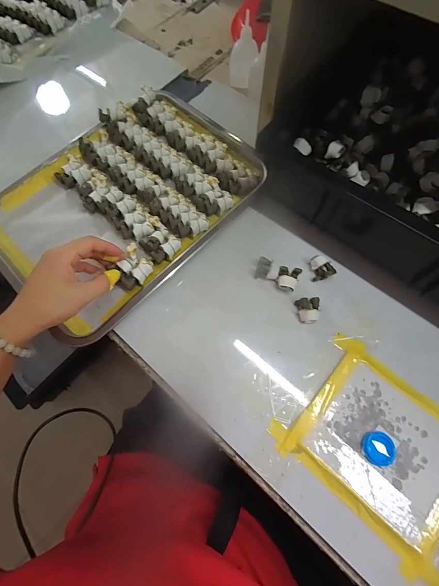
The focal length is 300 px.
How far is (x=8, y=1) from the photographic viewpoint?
1.698 ft

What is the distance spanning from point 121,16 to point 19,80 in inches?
9.06

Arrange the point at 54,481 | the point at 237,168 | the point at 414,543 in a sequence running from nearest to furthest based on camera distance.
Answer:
the point at 414,543 < the point at 237,168 < the point at 54,481

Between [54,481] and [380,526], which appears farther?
[54,481]

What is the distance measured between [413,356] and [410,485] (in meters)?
0.123

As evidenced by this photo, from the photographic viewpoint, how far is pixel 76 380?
1.129 meters

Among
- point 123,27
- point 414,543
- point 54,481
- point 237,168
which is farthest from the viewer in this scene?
point 54,481

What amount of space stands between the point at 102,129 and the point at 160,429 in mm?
477

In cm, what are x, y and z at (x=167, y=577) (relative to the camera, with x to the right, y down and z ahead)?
(-4.3, 23.2, 24.5)

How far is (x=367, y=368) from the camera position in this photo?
32.8 cm

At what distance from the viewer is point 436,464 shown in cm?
29.8

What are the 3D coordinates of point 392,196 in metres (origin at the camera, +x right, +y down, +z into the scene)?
(0.197, -0.111, 0.349)

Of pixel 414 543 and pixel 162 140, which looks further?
pixel 162 140

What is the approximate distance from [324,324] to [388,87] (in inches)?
12.56

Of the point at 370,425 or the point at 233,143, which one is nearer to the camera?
the point at 370,425

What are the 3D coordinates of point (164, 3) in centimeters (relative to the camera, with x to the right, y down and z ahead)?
(-11.1, -58.2, 58.1)

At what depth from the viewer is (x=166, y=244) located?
1.178 ft

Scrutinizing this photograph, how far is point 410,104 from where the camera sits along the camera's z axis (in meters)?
0.416

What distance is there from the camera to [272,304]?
36.0 cm

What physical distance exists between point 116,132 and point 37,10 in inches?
12.78

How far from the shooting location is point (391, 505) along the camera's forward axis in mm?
286

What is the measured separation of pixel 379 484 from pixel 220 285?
254 mm

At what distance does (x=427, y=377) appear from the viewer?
329 mm
